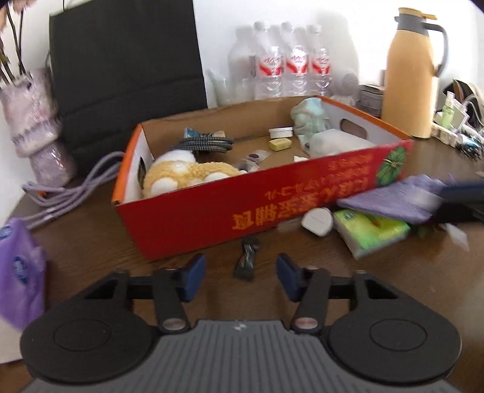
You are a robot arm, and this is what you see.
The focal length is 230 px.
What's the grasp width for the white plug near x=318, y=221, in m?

0.029

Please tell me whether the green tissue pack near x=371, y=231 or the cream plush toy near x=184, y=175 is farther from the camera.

cream plush toy

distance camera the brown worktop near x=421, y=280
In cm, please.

14.0

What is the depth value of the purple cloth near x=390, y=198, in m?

0.188

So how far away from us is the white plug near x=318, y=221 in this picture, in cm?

19.8

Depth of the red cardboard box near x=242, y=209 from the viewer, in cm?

17.9

